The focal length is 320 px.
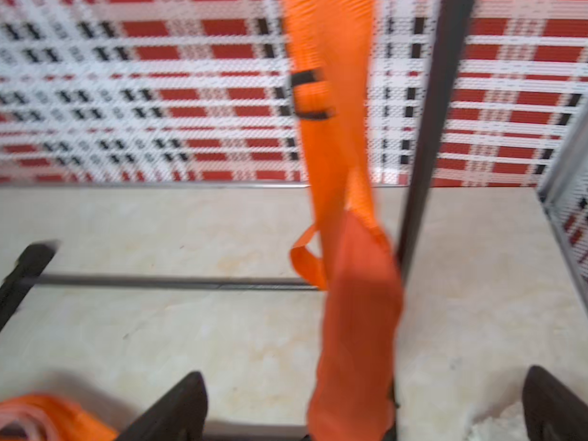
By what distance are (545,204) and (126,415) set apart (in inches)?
28.82

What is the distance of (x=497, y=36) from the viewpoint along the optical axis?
39.1 cm

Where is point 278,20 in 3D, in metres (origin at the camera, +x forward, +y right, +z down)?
(0.452, -0.018, -0.260)

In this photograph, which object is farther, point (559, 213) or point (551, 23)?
point (559, 213)

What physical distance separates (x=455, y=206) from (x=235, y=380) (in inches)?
17.37

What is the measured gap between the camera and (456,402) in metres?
0.373

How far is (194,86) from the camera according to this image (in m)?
0.566

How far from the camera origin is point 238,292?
20.82 inches

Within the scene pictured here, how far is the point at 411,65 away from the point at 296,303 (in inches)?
14.96

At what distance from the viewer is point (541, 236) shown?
0.474 metres

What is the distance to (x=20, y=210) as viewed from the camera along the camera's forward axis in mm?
731

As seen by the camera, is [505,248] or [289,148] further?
[289,148]

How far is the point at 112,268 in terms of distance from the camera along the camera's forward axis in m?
0.603

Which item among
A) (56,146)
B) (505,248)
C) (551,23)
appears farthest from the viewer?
(56,146)

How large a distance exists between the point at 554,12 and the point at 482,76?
11.0 cm

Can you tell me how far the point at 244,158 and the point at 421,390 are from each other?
1.634ft

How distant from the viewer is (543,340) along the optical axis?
1.269 feet

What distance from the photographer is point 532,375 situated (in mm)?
82

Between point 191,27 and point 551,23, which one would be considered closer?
point 551,23

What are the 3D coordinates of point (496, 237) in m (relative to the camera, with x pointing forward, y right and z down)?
(0.493, 0.347, 0.027)

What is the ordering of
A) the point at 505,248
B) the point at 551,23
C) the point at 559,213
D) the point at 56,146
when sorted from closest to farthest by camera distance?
the point at 551,23 → the point at 505,248 → the point at 559,213 → the point at 56,146

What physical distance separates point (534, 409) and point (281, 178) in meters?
0.641

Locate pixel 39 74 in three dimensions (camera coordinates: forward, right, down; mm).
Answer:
(601, -394, -220)
